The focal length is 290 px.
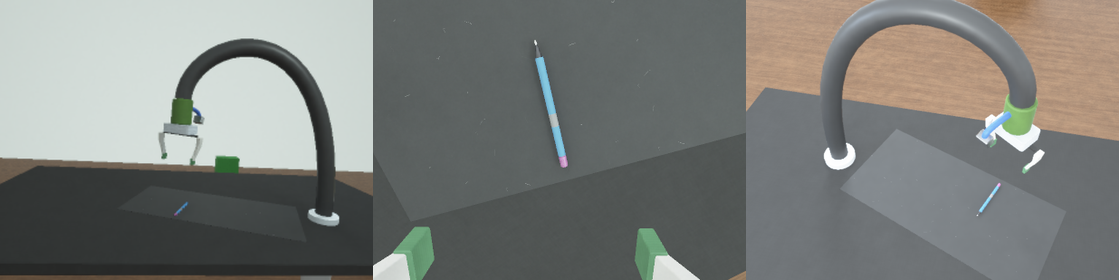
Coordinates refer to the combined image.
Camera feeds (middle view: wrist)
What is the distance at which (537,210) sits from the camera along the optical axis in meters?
0.323

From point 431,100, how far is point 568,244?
0.220m

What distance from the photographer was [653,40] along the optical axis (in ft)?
0.881

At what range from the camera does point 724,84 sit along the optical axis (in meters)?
0.280

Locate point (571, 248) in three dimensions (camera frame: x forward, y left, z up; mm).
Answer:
(338, -15, -131)

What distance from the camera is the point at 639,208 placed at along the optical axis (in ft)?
1.056

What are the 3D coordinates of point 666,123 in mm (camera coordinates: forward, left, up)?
(292, -109, 16)

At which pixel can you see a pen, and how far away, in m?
(550,106), 0.279 m

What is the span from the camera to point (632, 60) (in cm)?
27.4

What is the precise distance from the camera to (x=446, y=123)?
0.959 ft

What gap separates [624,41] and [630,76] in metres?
0.033

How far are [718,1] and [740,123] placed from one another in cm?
11.9

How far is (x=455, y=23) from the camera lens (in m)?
0.264

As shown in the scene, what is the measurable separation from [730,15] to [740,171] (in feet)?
0.518

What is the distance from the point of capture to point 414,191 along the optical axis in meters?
0.315
